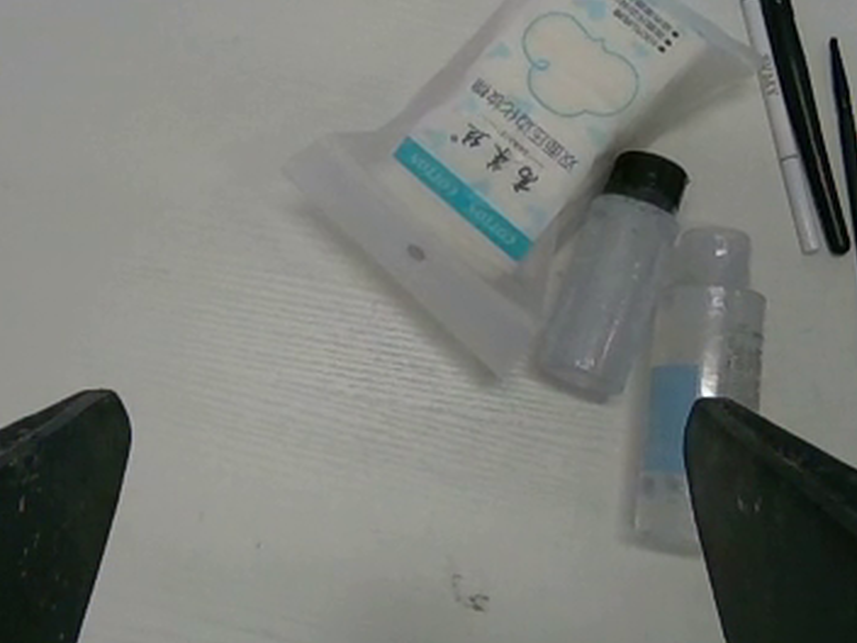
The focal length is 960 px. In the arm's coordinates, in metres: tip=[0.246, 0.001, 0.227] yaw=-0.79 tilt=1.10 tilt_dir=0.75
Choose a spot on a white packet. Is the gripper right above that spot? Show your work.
White packet: at (458, 193)
Where the gripper would land: (396, 475)
Gap right in the image: about 0.021 m
Gap up in the image: about 0.101 m
Image right, in the arm's axes = (cos(yaw), sin(yaw)) = (cos(-0.79), sin(-0.79)) = (0.704, -0.710)
Image up, in the arm's axes = (-sin(yaw), cos(yaw)) = (0.710, 0.704)
Move = gap right * image right + gap up * image up = 0.021 * (0.704, -0.710) + 0.101 * (0.710, 0.704) = (0.086, 0.056) m
Goal = tip + move = (0.246, 0.001) + (0.086, 0.056) = (0.332, 0.057) m
Distance to move = sqrt(0.086^2 + 0.056^2) = 0.103 m
Lined up (within 0.02 m)? 0.103 >= 0.02, so no
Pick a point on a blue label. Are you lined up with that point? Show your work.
Blue label: at (415, 157)
Where the gripper would land: (396, 475)
Gap right in the image: about 0.005 m
Gap up in the image: about 0.115 m
Image right, in the arm's axes = (cos(yaw), sin(yaw)) = (cos(-0.79), sin(-0.79)) = (0.704, -0.710)
Image up, in the arm's axes = (-sin(yaw), cos(yaw)) = (0.710, 0.704)
Move = gap right * image right + gap up * image up = 0.005 * (0.704, -0.710) + 0.115 * (0.710, 0.704) = (0.085, 0.077) m
Goal = tip + move = (0.246, 0.001) + (0.085, 0.077) = (0.331, 0.078) m
Distance to move = sqrt(0.085^2 + 0.077^2) = 0.115 m
Lined up (within 0.02 m)? 0.115 >= 0.02, so no
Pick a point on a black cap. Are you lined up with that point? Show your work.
Black cap: at (648, 179)
Where the gripper would land: (396, 475)
Gap right in the image: about 0.094 m
Gap up in the image: about 0.109 m
Image right, in the arm's axes = (cos(yaw), sin(yaw)) = (cos(-0.79), sin(-0.79)) = (0.704, -0.710)
Image up, in the arm's axes = (-sin(yaw), cos(yaw)) = (0.710, 0.704)
Move = gap right * image right + gap up * image up = 0.094 * (0.704, -0.710) + 0.109 * (0.710, 0.704) = (0.144, 0.010) m
Goal = tip + move = (0.246, 0.001) + (0.144, 0.010) = (0.390, 0.011) m
Distance to move = sqrt(0.144^2 + 0.010^2) = 0.144 m
Lined up (within 0.02 m)? 0.144 >= 0.02, so no
